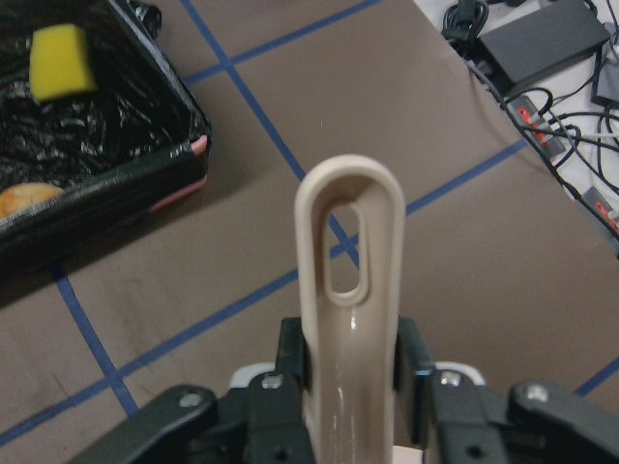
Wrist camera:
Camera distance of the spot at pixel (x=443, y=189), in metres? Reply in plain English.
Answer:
The spot at pixel (x=443, y=189) is at a depth of 0.464 m.
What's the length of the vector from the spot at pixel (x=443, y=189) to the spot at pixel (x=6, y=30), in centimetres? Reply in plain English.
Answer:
A string stretched from the spot at pixel (x=443, y=189) to the spot at pixel (x=6, y=30) would measure 43.4 cm.
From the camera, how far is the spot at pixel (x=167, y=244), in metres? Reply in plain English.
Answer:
The camera sees the spot at pixel (x=167, y=244) at a depth of 0.419 m.
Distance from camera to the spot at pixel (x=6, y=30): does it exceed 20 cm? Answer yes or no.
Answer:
Yes.
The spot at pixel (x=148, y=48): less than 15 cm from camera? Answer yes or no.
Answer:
No.
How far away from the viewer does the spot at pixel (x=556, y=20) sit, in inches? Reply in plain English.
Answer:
The spot at pixel (x=556, y=20) is at a depth of 24.2 in.
